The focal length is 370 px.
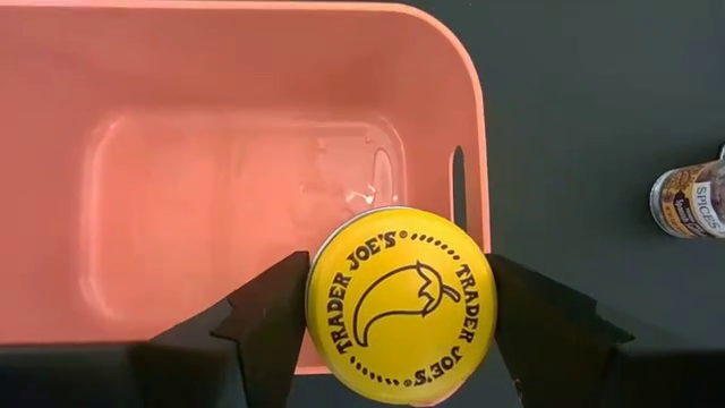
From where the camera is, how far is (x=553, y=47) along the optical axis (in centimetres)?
22.3

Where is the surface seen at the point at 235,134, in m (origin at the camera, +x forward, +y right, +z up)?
(0.205, -0.072, 0.040)

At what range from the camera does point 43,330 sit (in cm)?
15.9

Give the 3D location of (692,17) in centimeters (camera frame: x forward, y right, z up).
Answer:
(22.9, 20.6, 11.8)

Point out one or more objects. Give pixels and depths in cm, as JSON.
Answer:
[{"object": "coral tray", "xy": [170, 170], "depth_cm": 20.2}]

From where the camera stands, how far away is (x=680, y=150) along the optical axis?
0.221 m

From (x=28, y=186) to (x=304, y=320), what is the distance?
0.159 meters

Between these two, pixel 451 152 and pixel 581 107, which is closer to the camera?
pixel 451 152

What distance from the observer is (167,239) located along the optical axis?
198mm

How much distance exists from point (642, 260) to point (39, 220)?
32.0 cm

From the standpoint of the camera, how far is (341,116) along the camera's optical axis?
207 millimetres

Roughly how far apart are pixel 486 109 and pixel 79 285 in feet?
0.792

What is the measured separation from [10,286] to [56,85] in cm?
9.0

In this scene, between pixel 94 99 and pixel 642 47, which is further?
pixel 642 47

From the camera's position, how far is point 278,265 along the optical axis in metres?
0.094

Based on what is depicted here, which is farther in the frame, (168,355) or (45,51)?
(45,51)

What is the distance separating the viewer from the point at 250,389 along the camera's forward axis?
6.3cm

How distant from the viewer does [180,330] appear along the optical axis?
0.061m
